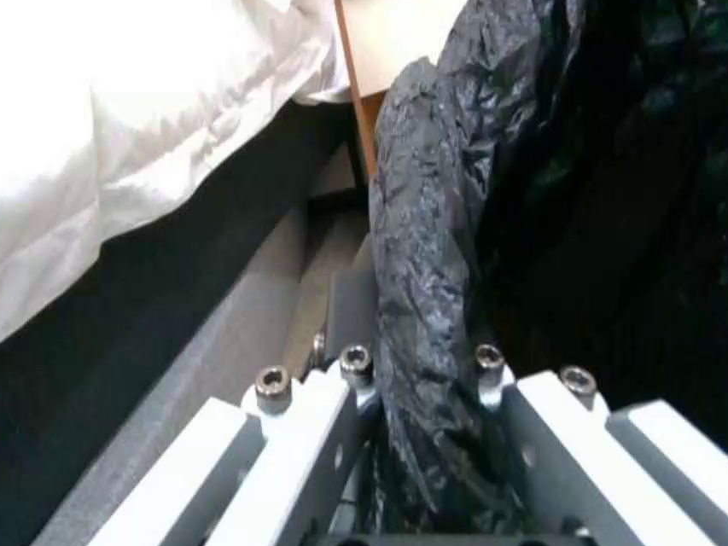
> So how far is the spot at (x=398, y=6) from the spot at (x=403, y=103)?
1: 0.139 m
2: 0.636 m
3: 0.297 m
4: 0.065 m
2
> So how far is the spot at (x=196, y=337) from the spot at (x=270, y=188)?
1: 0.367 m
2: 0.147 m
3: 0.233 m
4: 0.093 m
3
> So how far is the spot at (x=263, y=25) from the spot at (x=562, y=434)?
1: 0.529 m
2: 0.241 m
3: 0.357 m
1
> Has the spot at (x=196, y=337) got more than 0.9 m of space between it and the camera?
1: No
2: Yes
1
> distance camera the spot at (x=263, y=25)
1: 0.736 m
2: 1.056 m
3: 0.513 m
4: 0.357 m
3
